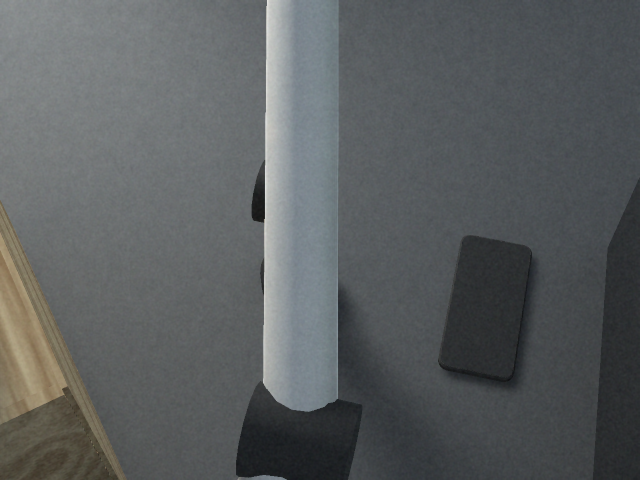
- What is the true 3D distance from the point at (254, 277) to the phone at (486, 308)?
- The distance is about 8.9 inches.
- Does the phone at (486, 308) fall at a range of less than 20 inches from the camera?
- no
- Need depth of the point at (446, 105) from the camera.
- Roughly 45.3 inches.
- Check whether the distance from the camera to the point at (140, 315) exceeds 76 inches.
- no
- Please estimate how far the point at (250, 319) lies from the point at (140, 315).
- Best guess: 4.2 inches.
